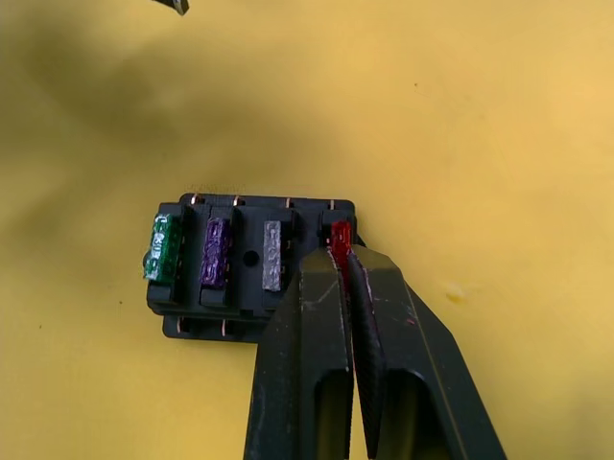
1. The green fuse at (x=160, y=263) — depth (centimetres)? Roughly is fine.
About 12 centimetres.
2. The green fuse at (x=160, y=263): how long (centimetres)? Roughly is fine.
About 2 centimetres.
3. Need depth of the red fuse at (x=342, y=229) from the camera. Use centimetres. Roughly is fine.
About 11 centimetres.
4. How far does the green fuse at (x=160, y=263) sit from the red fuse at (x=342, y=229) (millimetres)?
About 57 millimetres.
